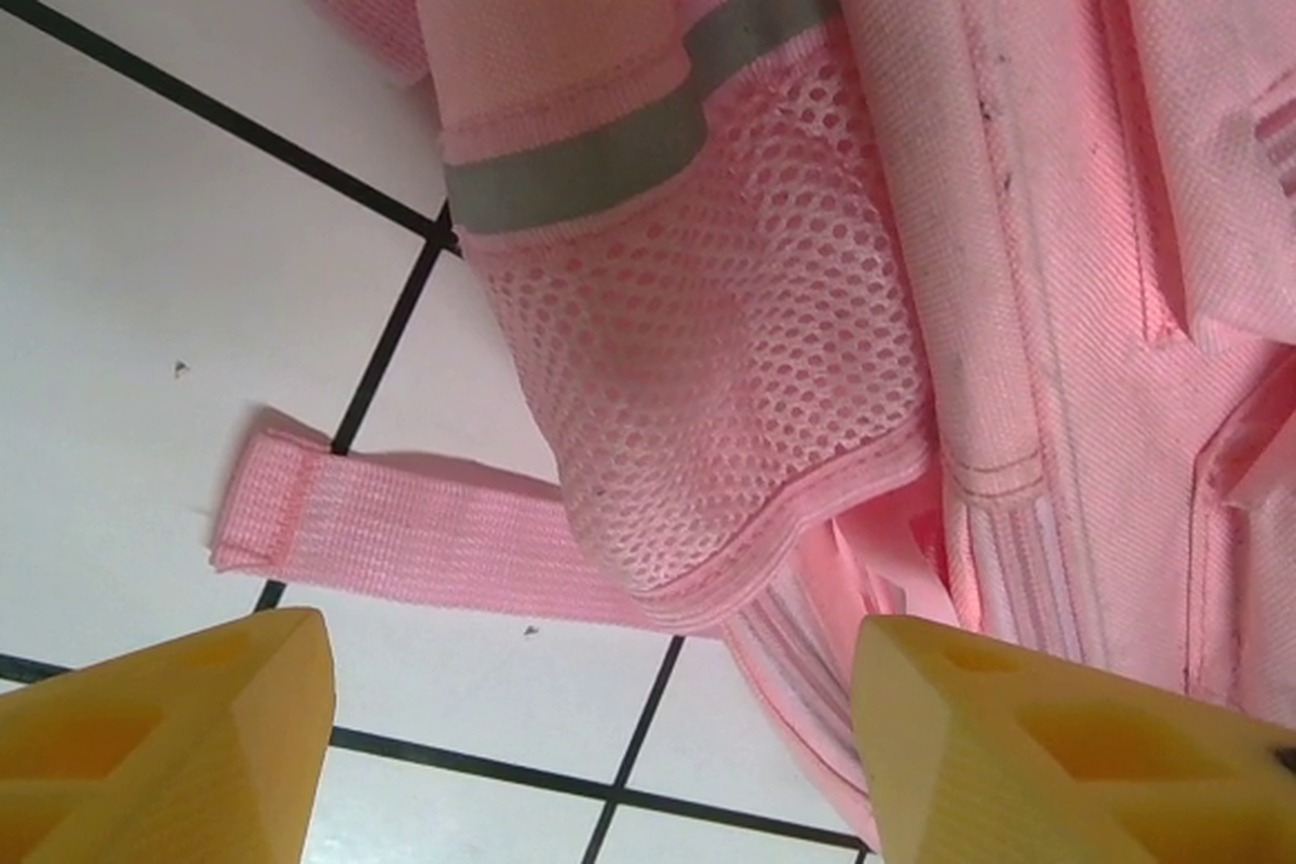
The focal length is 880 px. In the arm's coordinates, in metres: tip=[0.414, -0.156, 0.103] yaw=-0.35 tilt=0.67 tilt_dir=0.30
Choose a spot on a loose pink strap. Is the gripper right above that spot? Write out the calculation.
Loose pink strap: at (430, 533)
Spot straight below the gripper: (335, 477)
Offset right in the picture ≈ 0.019 m
Offset up in the picture ≈ -0.015 m
Picture right, in the arm's axes = (cos(yaw), sin(yaw)) = (cos(-0.35), sin(-0.35)) = (0.939, -0.343)
Picture up, in the arm's axes = (-sin(yaw), cos(yaw)) = (0.343, 0.939)
Move = offset right × picture right + offset up × picture up = 0.019 × (0.939, -0.343) + (-0.015) × (0.343, 0.939) = (0.013, -0.021) m
Target = tip + move = (0.414, -0.156) + (0.013, -0.021) = (0.427, -0.177) m
Distance to move = √(0.013² + (-0.021)²) = 0.025 m
Lined up (within 0.02 m)? 0.025 ≥ 0.02, so no
